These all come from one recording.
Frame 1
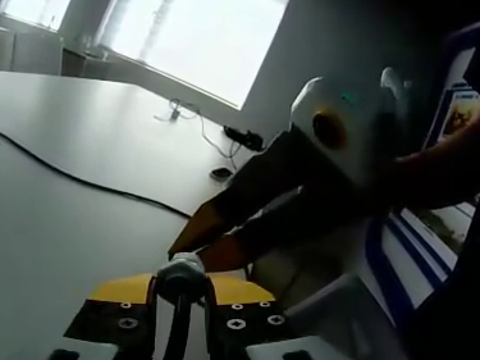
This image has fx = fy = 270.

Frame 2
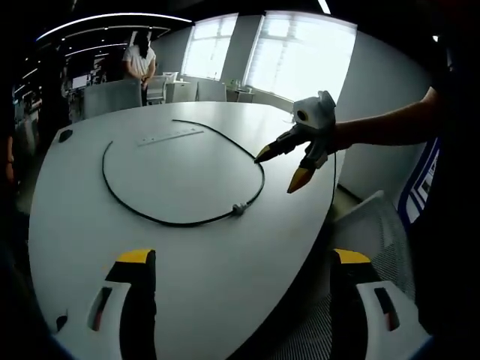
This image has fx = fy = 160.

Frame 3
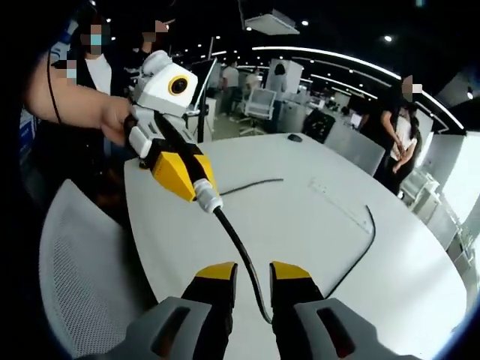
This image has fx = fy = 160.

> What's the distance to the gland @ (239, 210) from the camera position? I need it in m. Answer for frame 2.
Around 0.32 meters.
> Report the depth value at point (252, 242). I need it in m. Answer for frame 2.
I'd say 0.28 meters.
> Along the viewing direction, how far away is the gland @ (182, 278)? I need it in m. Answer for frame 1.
Estimated at 0.11 meters.
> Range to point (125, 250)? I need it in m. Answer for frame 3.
Point (125, 250) sits about 0.26 meters away.
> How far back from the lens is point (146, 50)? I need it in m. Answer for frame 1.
2.32 meters or so.
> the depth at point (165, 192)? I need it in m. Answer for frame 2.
I'd estimate 0.32 meters.
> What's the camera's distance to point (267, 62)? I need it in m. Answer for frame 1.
The camera is 2.13 meters from point (267, 62).
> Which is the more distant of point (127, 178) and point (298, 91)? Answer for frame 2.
Point (298, 91).
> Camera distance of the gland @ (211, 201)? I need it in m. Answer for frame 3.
I'd estimate 0.13 meters.
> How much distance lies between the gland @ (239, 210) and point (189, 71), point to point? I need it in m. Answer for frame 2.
Roughly 4.67 meters in a straight line.
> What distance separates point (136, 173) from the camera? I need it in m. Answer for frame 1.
It's 0.63 meters away.
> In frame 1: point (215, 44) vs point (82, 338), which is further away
Point (215, 44) lies farther out.
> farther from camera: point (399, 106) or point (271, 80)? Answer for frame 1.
Point (271, 80) is deeper.
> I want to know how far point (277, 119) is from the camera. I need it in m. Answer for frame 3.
Maybe 3.36 meters.
